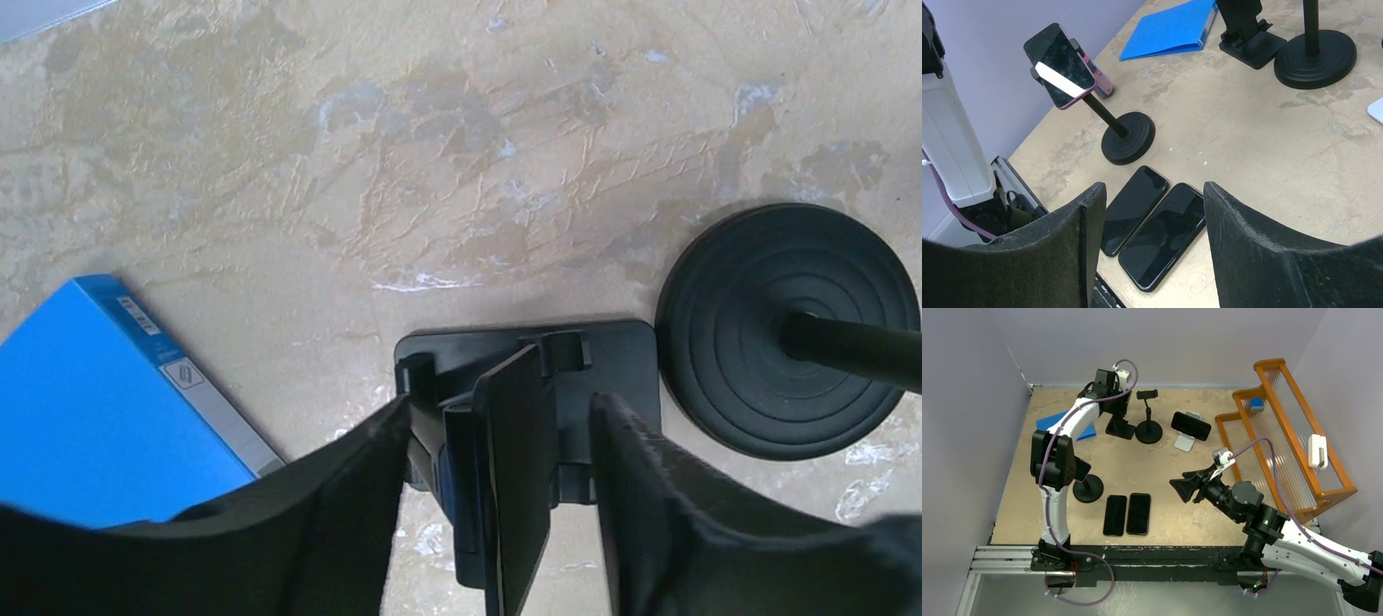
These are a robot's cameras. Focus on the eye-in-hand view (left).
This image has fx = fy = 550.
sideways move needed to align with the phone stand near x=623, y=366? right by 44 mm
How far ahead along the tool axis is the phone stand near x=623, y=366 from the TCP? 63 mm
